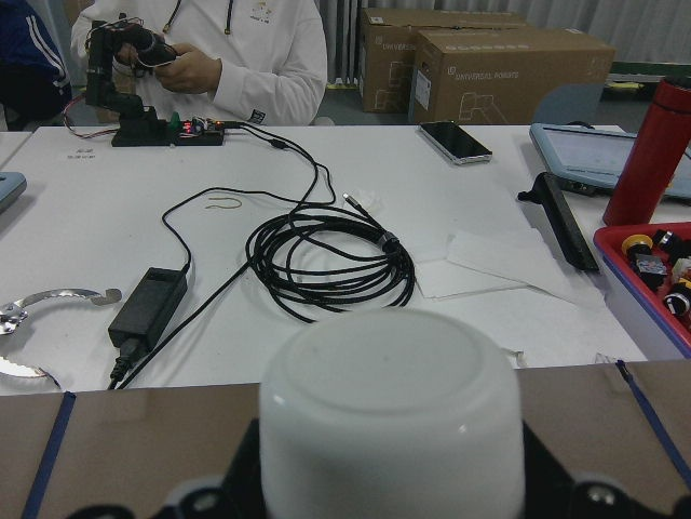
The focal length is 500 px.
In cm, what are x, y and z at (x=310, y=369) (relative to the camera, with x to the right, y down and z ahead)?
(-0.8, 2.5, 11.3)

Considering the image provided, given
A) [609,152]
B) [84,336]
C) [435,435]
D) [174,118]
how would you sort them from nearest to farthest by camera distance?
1. [435,435]
2. [84,336]
3. [609,152]
4. [174,118]

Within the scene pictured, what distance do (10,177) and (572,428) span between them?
0.806 meters

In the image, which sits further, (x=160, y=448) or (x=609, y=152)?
(x=609, y=152)

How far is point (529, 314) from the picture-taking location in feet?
2.023

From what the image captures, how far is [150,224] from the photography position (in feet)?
2.394

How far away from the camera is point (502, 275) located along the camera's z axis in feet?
2.195

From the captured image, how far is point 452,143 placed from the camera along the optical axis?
0.950 metres

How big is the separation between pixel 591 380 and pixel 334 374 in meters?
0.409

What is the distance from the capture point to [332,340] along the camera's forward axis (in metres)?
0.123

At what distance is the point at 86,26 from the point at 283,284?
39.72 inches

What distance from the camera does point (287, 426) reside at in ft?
0.341

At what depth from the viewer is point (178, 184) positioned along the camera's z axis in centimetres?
81.9

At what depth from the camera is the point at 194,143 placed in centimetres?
92.3

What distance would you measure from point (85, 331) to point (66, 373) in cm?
5.9

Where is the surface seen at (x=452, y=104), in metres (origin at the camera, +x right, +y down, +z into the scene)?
(0.509, -0.750, 2.432)

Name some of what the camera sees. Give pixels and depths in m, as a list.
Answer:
- white IKEA cup (389,400): 0.102 m

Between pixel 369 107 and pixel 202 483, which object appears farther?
pixel 369 107
